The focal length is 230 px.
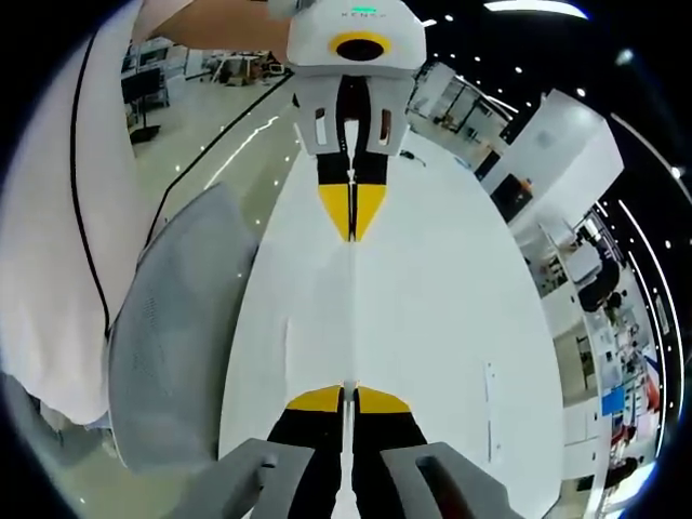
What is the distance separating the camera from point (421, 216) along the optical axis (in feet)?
2.362

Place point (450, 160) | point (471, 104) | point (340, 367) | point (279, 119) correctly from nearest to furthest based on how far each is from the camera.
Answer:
point (340, 367) → point (450, 160) → point (279, 119) → point (471, 104)

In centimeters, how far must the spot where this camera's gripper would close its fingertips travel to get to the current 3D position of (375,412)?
4.9

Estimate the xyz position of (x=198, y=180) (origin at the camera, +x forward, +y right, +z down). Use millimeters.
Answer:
(1787, -1498, -984)

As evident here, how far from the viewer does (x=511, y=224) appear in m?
2.120

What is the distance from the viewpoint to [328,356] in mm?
375

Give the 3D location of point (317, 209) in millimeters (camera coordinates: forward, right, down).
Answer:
(561, -76, -174)

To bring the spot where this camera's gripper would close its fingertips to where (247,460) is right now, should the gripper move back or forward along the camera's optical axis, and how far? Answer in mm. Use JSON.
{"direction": "back", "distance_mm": 83}

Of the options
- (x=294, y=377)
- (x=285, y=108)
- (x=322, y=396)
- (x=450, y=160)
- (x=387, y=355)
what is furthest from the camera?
(x=285, y=108)

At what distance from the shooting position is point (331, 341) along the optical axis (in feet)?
1.285

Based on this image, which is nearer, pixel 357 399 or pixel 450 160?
pixel 357 399

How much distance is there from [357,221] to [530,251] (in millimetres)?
3148

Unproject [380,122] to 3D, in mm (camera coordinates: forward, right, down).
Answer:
(120, 21, -99)

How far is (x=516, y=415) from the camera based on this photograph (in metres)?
0.426

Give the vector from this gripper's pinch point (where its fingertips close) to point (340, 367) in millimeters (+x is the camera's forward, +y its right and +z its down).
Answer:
(243, -24, 98)

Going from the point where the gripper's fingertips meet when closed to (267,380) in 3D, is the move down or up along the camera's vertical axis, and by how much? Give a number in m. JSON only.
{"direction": "down", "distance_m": 0.105}

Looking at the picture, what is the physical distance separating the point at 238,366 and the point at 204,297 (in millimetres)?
121

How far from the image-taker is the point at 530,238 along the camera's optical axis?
2056mm

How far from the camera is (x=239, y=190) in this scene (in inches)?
74.52

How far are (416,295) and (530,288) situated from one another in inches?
29.58

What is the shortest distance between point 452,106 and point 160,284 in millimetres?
6606

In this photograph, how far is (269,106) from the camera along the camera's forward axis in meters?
3.196

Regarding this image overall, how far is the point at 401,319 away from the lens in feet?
1.539

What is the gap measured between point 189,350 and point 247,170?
92.87 inches

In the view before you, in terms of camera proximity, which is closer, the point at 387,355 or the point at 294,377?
the point at 294,377

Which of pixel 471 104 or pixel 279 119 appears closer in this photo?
pixel 279 119

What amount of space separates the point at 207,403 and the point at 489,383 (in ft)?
2.009
